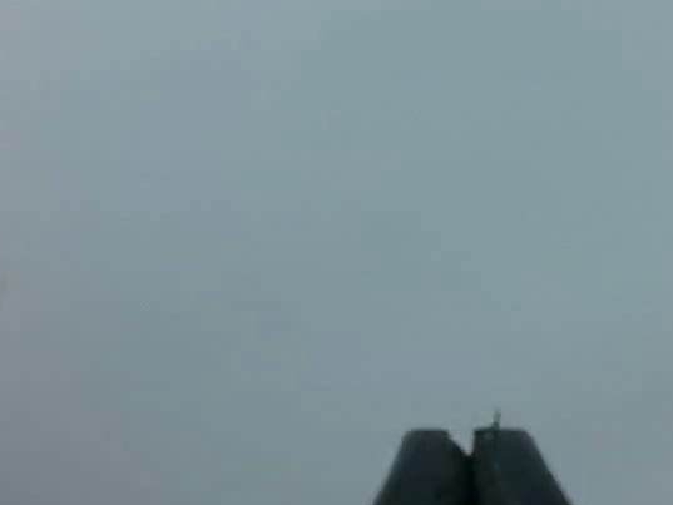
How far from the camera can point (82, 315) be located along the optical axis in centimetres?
42.0

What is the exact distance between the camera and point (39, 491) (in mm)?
494

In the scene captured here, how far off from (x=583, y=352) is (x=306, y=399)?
11.0 centimetres

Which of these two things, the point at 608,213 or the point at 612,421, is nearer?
the point at 608,213

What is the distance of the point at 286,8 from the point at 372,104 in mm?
42

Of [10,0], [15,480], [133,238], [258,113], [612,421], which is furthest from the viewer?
[15,480]

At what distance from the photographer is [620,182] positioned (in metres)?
0.376

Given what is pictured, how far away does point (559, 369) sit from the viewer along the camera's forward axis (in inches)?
17.05

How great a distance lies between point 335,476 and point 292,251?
0.418 feet

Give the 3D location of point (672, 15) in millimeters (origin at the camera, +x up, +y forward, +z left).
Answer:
(73, 338, -103)

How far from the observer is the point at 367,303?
0.413 m

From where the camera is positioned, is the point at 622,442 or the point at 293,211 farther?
the point at 622,442

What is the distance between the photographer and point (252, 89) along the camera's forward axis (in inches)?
13.96

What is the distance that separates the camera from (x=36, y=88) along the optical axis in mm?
354

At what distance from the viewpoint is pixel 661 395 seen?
441mm

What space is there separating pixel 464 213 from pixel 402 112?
0.047 m

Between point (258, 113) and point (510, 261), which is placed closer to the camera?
point (258, 113)

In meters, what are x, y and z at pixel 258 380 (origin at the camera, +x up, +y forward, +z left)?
(-0.049, 0.442, 0.030)

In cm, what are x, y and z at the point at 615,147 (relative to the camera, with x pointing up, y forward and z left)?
(3.5, 36.7, -9.2)

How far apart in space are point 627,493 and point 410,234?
17.4cm

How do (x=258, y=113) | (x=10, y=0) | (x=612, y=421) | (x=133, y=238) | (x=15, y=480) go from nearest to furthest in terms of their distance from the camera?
(x=10, y=0) < (x=258, y=113) < (x=133, y=238) < (x=612, y=421) < (x=15, y=480)

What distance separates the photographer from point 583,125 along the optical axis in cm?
36.2

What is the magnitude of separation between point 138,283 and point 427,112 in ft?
0.406
